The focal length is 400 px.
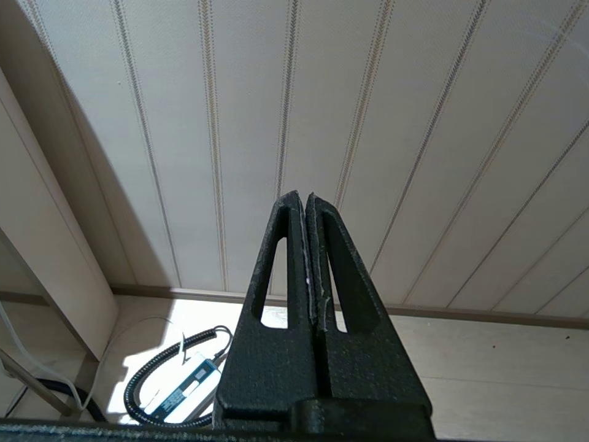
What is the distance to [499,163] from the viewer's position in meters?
0.730

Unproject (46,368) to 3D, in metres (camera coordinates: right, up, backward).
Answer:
(-0.614, -0.365, -0.941)

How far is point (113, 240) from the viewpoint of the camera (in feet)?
3.111

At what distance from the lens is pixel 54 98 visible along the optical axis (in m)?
0.650

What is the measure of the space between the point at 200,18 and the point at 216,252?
561 mm

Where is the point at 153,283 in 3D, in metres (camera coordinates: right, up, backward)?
(-0.395, -0.177, -1.093)

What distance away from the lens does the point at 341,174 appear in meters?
0.760

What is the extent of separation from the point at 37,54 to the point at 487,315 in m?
1.192

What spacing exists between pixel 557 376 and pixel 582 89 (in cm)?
78.2

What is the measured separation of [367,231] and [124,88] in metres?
0.559

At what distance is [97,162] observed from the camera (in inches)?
29.84

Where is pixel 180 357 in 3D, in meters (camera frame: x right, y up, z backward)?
(-0.297, -0.355, -1.013)

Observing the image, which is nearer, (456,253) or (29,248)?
(29,248)

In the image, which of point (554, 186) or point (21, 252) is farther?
point (554, 186)

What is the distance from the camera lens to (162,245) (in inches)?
37.58

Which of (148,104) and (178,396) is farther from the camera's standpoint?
(178,396)

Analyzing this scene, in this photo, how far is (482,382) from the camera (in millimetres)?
1035

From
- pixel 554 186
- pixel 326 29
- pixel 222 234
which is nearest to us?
pixel 326 29

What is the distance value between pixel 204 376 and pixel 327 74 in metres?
0.731

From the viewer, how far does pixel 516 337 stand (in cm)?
111.8

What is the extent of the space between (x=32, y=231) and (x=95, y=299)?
1.050 ft

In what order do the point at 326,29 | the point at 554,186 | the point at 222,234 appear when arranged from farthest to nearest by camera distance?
1. the point at 222,234
2. the point at 554,186
3. the point at 326,29

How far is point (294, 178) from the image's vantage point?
0.772 metres
